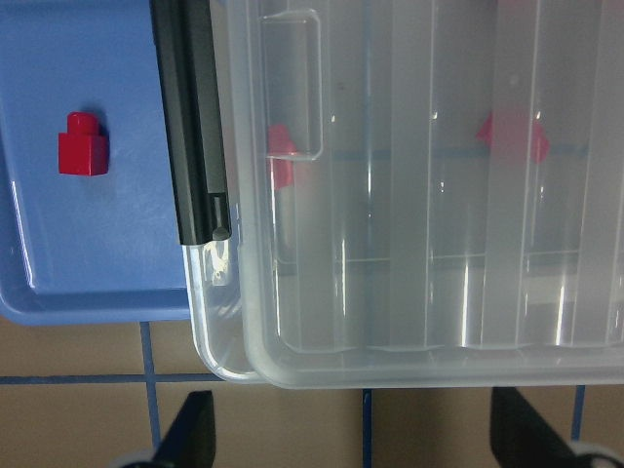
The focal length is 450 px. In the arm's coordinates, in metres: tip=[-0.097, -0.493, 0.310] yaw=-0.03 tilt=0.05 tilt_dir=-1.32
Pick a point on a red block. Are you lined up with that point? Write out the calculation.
Red block: pixel (83, 148)
Where the gripper would land: (324, 243)
Offset right in the image ≈ -0.224 m
Offset up in the image ≈ 0.099 m
Image right, in the arm's axes = (cos(yaw), sin(yaw)) = (cos(-0.03), sin(-0.03)) = (1.000, -0.030)
Image up, in the arm's axes = (-sin(yaw), cos(yaw)) = (0.030, 1.000)
Move = offset right × image right + offset up × image up = -0.224 × (1.000, -0.030) + 0.099 × (0.030, 1.000) = (-0.221, 0.106) m
Target = tip + move = (-0.097, -0.493) + (-0.221, 0.106) = (-0.318, -0.387) m
Length of the move = √((-0.221)² + 0.106²) = 0.245 m
Lined up (within 0.02 m)? 0.245 ≥ 0.02, so no
